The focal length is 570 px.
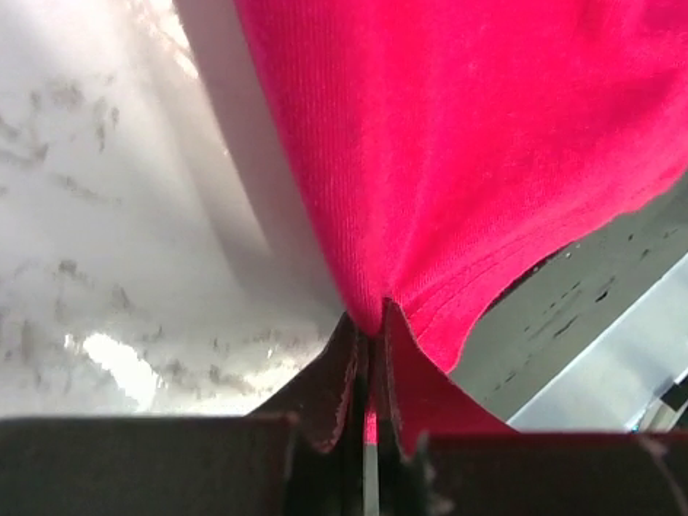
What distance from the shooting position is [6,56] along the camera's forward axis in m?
0.071

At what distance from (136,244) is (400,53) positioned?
0.057m

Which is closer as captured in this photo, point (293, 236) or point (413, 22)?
point (413, 22)

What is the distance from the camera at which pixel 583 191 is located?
15.8 cm

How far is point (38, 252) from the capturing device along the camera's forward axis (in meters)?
0.089

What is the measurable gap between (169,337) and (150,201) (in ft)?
0.109

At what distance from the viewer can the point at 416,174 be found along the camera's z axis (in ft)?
0.401

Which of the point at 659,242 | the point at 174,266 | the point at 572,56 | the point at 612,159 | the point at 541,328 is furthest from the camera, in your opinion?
the point at 659,242

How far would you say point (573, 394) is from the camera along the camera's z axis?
360 mm

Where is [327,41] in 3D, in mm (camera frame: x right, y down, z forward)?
(-3, -35, 92)

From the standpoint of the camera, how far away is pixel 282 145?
10.3 centimetres

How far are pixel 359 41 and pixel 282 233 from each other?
1.65 inches

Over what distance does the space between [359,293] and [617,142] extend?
8.4 centimetres

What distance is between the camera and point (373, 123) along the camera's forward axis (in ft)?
0.347

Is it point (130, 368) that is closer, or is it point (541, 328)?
point (130, 368)

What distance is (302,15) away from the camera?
87mm

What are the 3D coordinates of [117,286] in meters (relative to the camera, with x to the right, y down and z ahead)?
(-0.039, 0.005, 0.101)

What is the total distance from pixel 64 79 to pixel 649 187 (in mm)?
181

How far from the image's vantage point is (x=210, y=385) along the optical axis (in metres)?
0.134

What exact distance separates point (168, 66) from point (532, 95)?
3.39 inches

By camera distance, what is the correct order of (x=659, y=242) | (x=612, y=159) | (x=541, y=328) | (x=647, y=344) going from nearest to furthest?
1. (x=612, y=159)
2. (x=541, y=328)
3. (x=659, y=242)
4. (x=647, y=344)

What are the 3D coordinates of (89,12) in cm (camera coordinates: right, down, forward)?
(-3.2, -3.1, 7.3)
